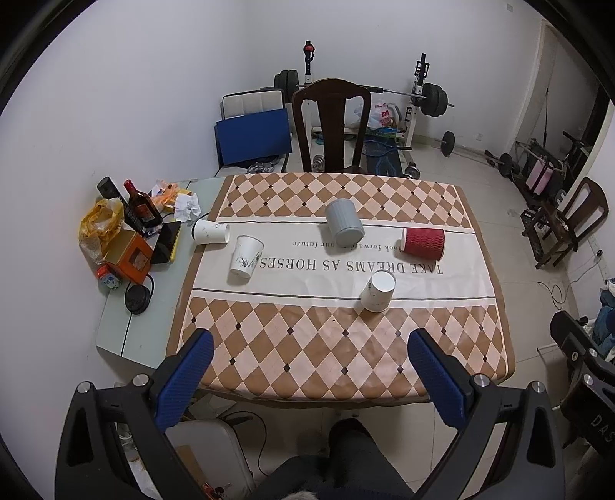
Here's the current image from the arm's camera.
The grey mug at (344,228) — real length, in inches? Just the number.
4.8

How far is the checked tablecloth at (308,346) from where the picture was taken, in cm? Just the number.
46.4

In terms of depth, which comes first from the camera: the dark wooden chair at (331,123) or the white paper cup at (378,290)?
white paper cup

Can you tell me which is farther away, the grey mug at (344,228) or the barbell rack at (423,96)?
barbell rack

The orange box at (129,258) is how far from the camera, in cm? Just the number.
49.6

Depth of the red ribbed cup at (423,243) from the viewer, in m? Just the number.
0.522

